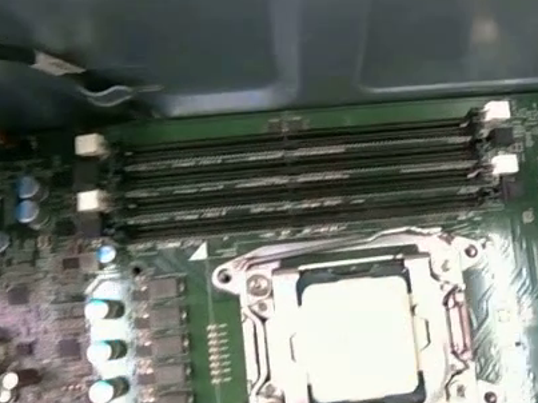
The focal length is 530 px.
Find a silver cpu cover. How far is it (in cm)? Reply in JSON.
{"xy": [357, 336], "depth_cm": 19.1}
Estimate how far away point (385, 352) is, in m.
0.191
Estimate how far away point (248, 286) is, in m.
0.193
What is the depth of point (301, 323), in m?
0.191
